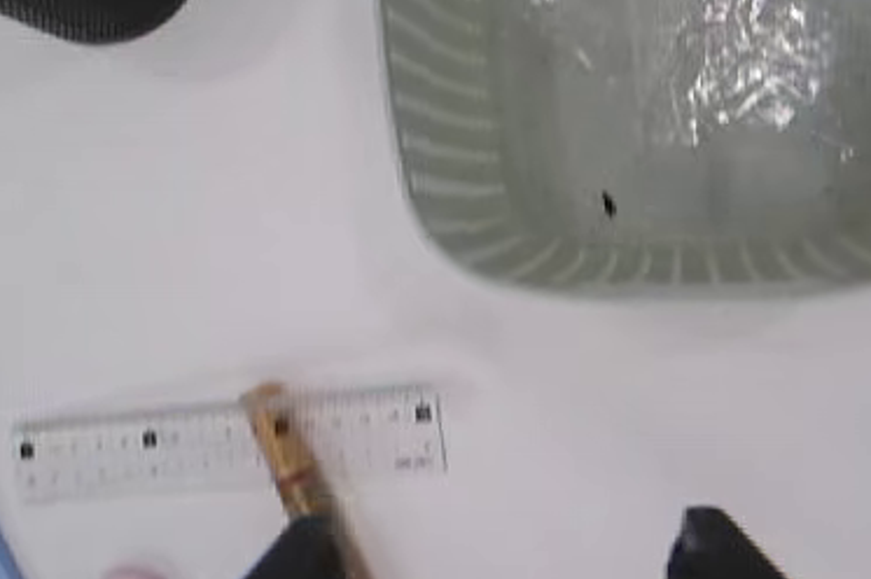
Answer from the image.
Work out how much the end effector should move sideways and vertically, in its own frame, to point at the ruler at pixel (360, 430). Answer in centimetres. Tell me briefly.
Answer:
You'd move 4.0 cm left and 11.4 cm down.
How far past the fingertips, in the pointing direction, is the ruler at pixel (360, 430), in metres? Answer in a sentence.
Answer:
The ruler at pixel (360, 430) lies ahead of the gripper tips, along the gripper axis, by 0.217 m.
